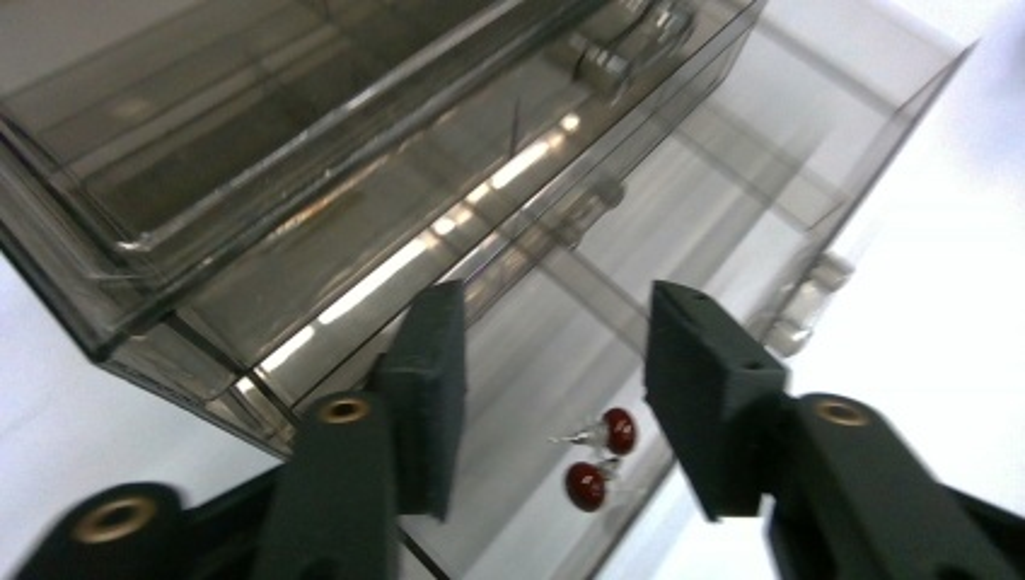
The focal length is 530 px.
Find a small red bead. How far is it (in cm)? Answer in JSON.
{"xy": [586, 479], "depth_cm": 12.1}
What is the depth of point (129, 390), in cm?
16.4
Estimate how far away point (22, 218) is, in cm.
7.1
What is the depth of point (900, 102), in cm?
25.0
